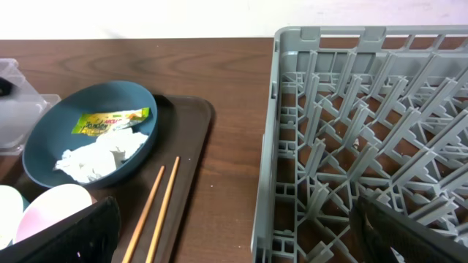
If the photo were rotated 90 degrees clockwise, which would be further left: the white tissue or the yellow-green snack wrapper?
The white tissue.
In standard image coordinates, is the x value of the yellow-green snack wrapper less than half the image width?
Yes.
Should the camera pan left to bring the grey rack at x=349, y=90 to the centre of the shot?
No.
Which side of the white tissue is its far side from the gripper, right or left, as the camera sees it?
Left.
